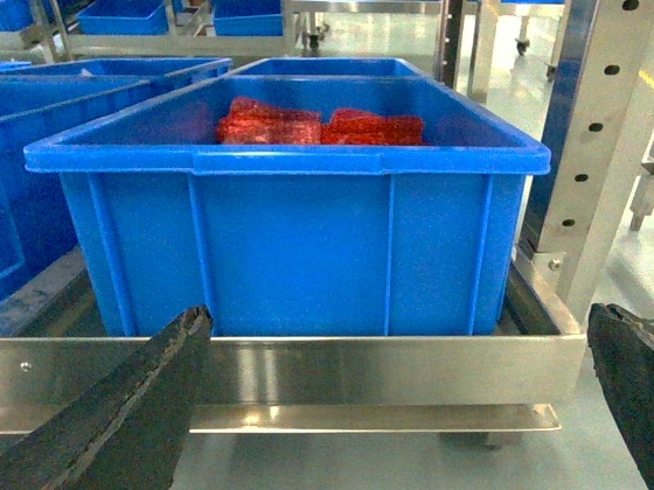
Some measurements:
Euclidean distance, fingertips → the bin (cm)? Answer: 23.4 cm.
